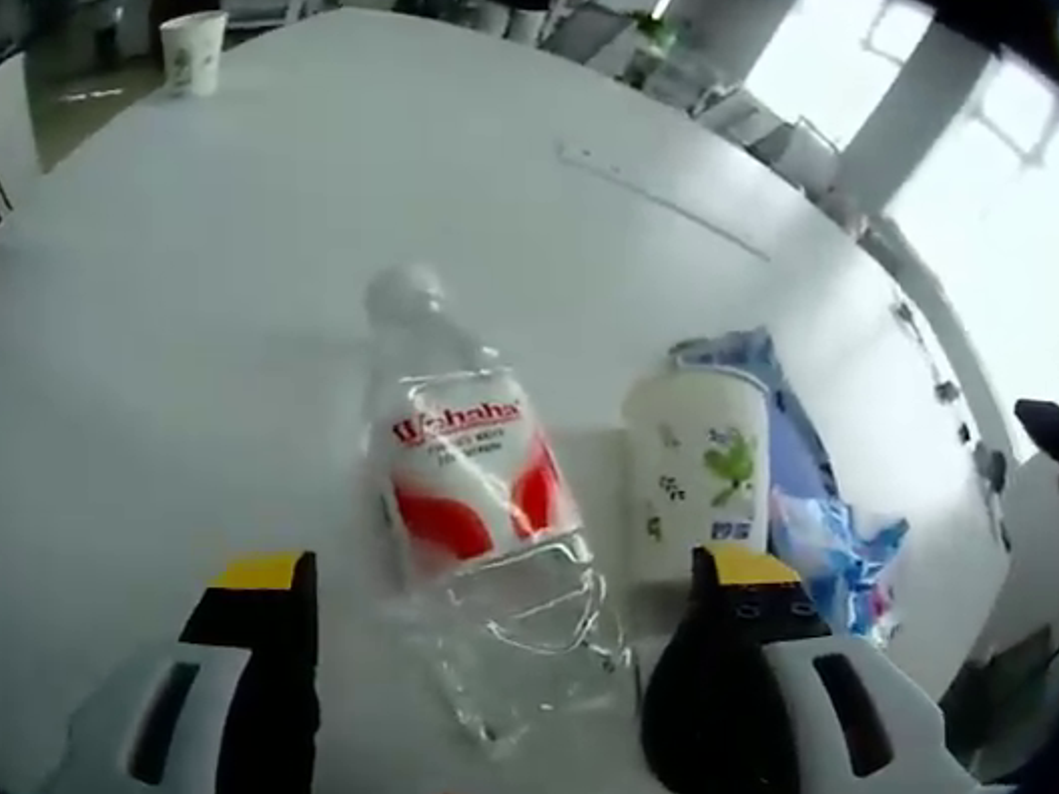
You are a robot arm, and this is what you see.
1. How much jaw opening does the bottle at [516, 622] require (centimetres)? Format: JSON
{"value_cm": 4.9}
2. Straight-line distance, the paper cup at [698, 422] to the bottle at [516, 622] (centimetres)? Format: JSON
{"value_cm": 10.2}
